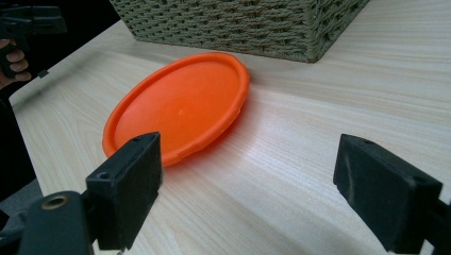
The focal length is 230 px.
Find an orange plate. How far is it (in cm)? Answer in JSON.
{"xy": [183, 103], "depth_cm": 23.9}
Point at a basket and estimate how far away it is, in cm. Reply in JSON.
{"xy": [287, 29], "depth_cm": 20.5}
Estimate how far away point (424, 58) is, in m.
0.168
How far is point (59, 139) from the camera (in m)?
0.296
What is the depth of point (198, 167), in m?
0.180
